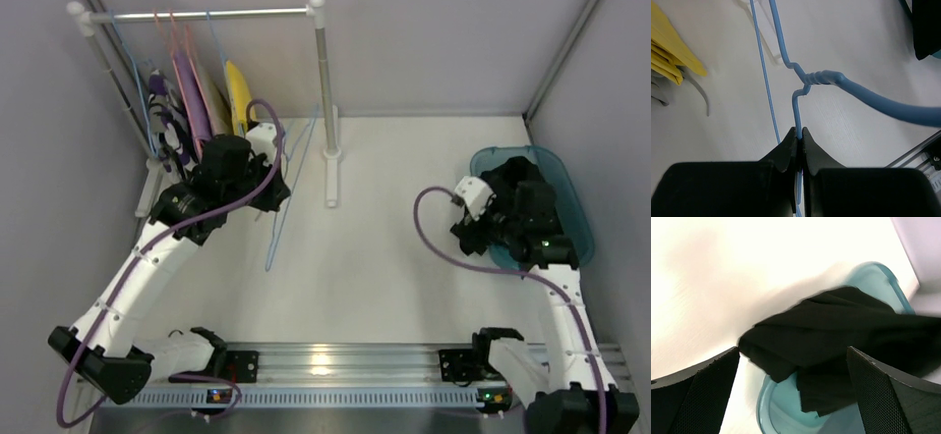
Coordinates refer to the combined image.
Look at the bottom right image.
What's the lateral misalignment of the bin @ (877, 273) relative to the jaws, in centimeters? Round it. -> Right 16 cm
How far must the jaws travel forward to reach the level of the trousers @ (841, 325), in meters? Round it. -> ~0.07 m
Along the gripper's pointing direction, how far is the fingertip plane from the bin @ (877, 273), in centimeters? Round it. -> ~21 cm
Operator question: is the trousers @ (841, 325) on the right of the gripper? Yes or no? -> Yes
